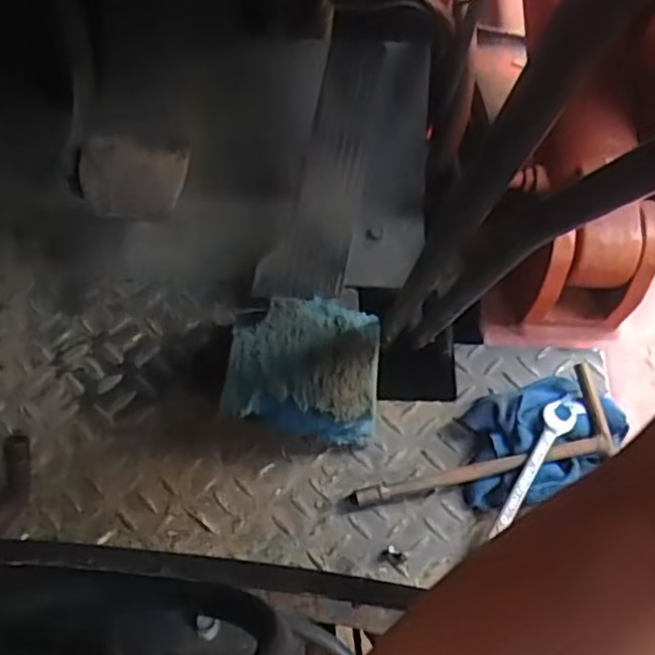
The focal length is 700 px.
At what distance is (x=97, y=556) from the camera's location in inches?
11.00

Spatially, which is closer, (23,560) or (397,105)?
(23,560)

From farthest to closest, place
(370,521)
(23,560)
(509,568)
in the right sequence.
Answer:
(370,521), (23,560), (509,568)

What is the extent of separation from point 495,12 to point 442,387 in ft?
1.39

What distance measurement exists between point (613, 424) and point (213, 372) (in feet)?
1.06

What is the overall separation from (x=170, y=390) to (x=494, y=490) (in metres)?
0.27

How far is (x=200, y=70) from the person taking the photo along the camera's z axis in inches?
25.46

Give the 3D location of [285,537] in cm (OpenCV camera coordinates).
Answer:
(-3.2, 16.0, 51.9)

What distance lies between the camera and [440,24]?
2.187 ft

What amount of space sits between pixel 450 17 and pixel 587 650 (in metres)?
0.60

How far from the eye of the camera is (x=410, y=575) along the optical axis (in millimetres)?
514

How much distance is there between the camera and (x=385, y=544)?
522 mm

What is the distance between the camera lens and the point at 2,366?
1.853 ft

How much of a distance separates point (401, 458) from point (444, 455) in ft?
0.11

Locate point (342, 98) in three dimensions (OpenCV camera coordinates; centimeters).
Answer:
(1.2, -17.9, 56.1)

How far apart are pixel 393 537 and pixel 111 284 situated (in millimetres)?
324

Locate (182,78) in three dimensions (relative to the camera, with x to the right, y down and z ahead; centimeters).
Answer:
(-13.2, -22.5, 64.4)

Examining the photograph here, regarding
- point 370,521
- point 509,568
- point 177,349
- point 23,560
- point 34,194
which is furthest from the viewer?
point 34,194

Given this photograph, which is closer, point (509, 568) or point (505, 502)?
point (509, 568)

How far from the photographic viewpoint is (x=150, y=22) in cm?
60.9

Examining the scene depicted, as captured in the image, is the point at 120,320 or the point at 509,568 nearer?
the point at 509,568

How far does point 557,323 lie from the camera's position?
0.61 metres

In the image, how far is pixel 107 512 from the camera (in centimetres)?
51.7
